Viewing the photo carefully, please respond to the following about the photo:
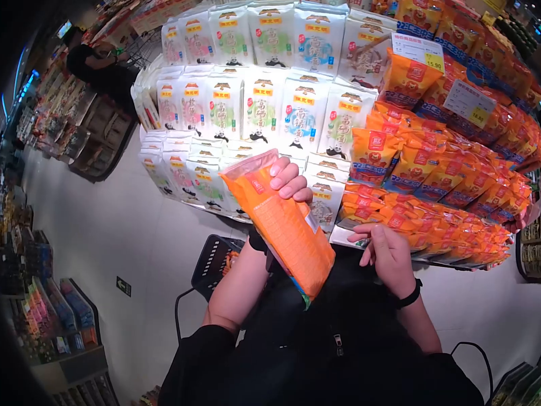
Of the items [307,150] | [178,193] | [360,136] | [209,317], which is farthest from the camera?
[178,193]

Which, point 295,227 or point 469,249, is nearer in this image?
point 295,227

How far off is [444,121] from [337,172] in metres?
0.404

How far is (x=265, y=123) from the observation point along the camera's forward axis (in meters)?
0.643

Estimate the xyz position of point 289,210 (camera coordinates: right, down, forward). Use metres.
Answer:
(0.026, 0.010, 0.293)

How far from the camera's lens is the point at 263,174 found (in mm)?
312

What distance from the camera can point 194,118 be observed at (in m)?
0.685

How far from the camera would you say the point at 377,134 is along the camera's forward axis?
0.474 metres

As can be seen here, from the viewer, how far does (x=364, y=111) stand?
502 millimetres

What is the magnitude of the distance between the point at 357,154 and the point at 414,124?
0.203 meters

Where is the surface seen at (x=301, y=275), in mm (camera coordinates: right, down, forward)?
(42, 104, 281)

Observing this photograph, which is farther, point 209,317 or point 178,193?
point 178,193

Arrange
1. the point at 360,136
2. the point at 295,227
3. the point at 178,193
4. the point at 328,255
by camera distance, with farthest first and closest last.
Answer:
the point at 178,193
the point at 360,136
the point at 328,255
the point at 295,227

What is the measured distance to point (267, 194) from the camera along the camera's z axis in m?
0.283

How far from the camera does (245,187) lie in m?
0.260

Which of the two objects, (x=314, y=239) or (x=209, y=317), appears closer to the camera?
(x=314, y=239)

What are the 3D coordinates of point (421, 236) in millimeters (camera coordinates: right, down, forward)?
(488, 112, 541)

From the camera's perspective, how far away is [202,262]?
123.7 cm

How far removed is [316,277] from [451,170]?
0.517 m

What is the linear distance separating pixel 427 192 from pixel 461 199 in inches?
6.21

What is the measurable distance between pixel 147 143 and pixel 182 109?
0.226m

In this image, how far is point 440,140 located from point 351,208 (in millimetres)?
359

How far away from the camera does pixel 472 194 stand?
449 mm
